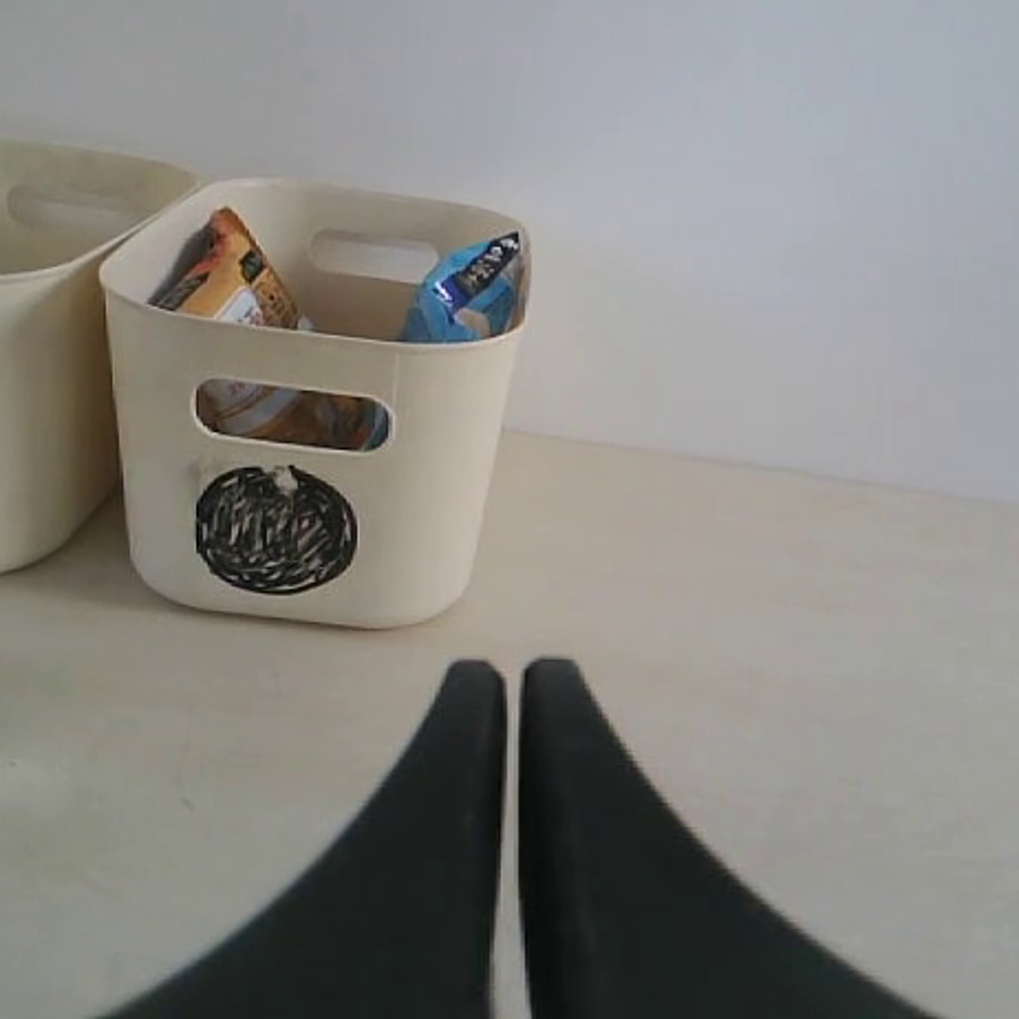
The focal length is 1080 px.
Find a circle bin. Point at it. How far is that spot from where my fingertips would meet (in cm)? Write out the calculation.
Where the fingertips would meet: at (522, 732), depth ≈ 12.0 cm
Circle bin: at (387, 517), depth ≈ 45.4 cm
Forward = object depth - fingertip depth = 45.4 - 12.0 = 33.4 cm
Right of the fingertips ≈ -5.8 cm
Down from the fingertips ≈ -0.1 cm
Straight-line distance = sqrt(forward^2 + right^2 + down^2) = sqrt(33.4^2 + (-5.8)^2 + (-0.1)^2) = 33.9 cm
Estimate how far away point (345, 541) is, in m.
0.459
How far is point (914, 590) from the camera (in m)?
0.586
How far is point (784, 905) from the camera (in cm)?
37.6
